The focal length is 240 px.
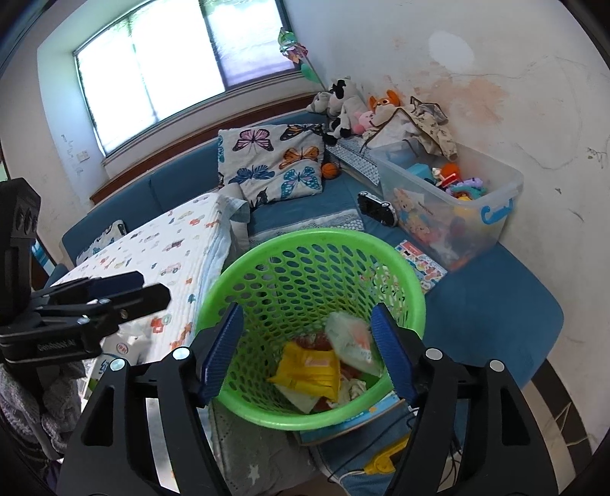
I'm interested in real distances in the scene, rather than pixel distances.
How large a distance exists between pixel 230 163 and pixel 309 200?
0.481m

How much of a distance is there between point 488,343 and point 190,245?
2.257 ft

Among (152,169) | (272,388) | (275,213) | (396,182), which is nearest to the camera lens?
(272,388)

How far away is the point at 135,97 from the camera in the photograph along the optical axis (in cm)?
136.4

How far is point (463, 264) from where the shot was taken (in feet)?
1.835

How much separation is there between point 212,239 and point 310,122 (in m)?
1.098

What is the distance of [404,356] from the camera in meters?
0.077

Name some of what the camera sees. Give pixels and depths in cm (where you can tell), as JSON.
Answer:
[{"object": "white packet", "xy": [351, 338], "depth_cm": 31.8}, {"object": "clear toy bin", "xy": [458, 198]}, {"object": "milk carton", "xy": [111, 355]}, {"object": "green perforated basket", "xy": [412, 290], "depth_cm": 23.0}, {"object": "yellow snack wrapper", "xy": [309, 368], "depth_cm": 28.7}]

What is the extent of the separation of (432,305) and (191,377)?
1.896 ft

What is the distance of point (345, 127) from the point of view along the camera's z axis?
1.065 m

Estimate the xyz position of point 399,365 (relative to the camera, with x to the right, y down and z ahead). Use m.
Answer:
(0.036, 0.047, 0.079)

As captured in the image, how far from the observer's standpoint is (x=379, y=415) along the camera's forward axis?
0.315 meters

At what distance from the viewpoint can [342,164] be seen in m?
1.184

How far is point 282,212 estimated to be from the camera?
105.4 cm

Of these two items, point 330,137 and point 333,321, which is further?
point 330,137

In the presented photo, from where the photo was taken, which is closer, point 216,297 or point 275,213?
point 216,297

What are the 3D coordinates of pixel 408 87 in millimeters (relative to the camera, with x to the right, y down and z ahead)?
(413, -645, 728)

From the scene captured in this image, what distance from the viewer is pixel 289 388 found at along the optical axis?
0.951ft
